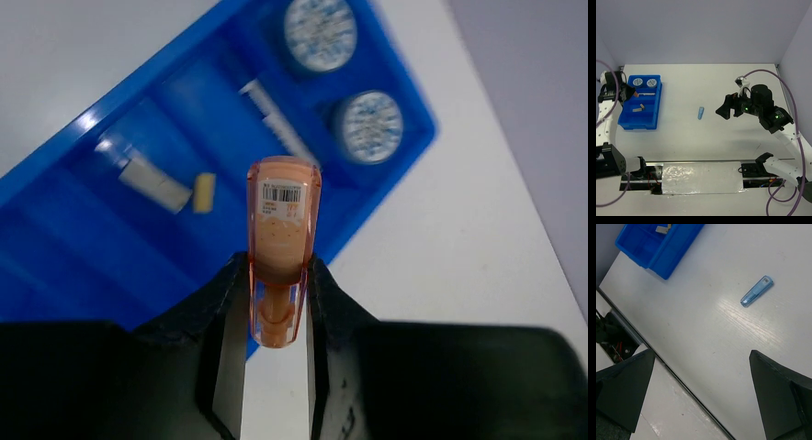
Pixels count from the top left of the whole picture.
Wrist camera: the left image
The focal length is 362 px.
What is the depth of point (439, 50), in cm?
44.1
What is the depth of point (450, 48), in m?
0.45
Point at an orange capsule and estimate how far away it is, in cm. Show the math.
Position in the image: (280, 241)
Opposite edges: (248, 251), (312, 251)
Span in pixels = 312 − 248 = 64 px
True span ≈ 2.4 cm
Distance = focal length × true span / span in pixels = 362 × 2.4 / 64 = 13.6 cm
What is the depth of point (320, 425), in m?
0.08
